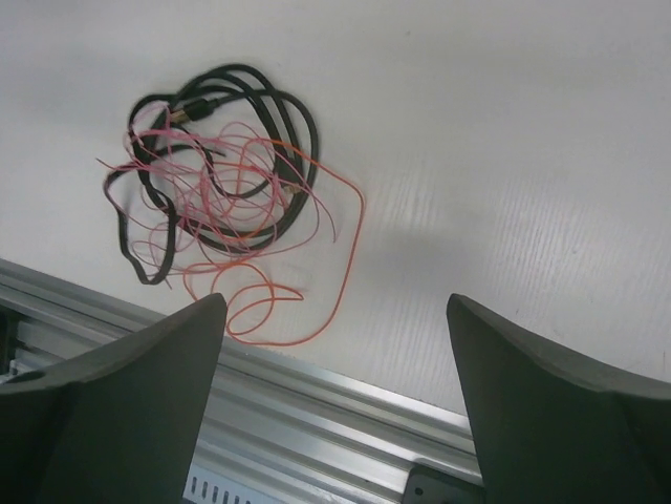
Camera-wise, the spot at pixel column 469, row 480 or the spot at pixel column 20, row 184, which is closer?
spot at pixel column 469, row 480

How much further away from here is the spot at pixel column 440, row 426 than the spot at pixel column 11, row 391, in meters? Round it. Digits only.
0.25

What's the distance to the spot at pixel column 436, row 335 from the camera position, in meters? Round it. Digits only.
0.30

Tell me the distance from the viewpoint to the spot at pixel column 593, row 327. Answer in meters. Round it. Digits only.
0.27

Tell me how far into the scene the spot at pixel column 490, row 163 sits, measured from the camera. Answer in meters. Round it. Digits only.
0.28

How far from the spot at pixel column 440, row 426 is the spot at pixel column 11, row 391, in meters? Round it. Digits only.
0.30

